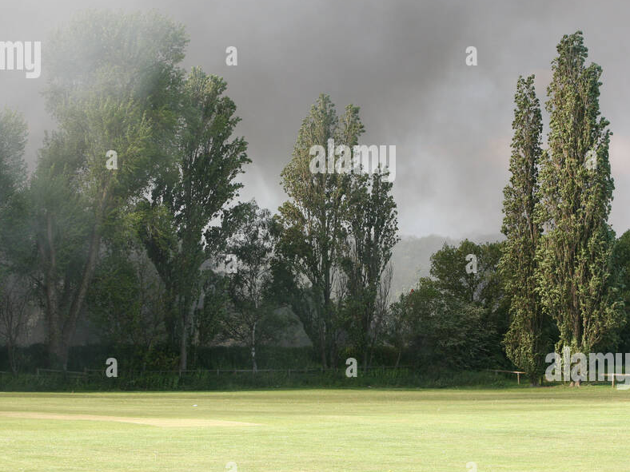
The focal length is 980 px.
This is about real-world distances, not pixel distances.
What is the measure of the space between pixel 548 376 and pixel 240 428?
53533 mm

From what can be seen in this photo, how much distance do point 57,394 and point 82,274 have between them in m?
15.3

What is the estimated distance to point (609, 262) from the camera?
7352cm

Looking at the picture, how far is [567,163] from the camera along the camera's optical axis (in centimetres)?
7682

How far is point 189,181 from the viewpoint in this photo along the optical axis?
7513 centimetres

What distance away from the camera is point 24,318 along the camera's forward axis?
71.7m

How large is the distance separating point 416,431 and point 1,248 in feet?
159

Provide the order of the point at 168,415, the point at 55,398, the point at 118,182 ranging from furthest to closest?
the point at 118,182
the point at 55,398
the point at 168,415

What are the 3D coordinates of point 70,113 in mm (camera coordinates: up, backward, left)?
(8785, -70431, 17384)

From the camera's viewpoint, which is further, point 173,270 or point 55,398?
point 173,270

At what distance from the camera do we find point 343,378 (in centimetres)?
7702

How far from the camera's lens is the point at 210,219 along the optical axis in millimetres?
75806

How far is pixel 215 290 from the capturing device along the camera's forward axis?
251ft

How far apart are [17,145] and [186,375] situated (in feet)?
68.2

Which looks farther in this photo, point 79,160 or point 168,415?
point 79,160

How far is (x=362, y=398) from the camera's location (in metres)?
54.6

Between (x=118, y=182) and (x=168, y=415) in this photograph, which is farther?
(x=118, y=182)

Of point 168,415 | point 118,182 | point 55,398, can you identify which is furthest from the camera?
point 118,182

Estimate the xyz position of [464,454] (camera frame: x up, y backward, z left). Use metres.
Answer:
(-4.63, -20.95, -3.17)

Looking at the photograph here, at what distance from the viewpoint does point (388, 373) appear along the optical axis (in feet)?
261

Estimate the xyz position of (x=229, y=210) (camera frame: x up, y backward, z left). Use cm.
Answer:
(203, -7779, 670)

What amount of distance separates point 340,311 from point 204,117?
62.4 ft

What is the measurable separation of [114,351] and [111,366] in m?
1.60
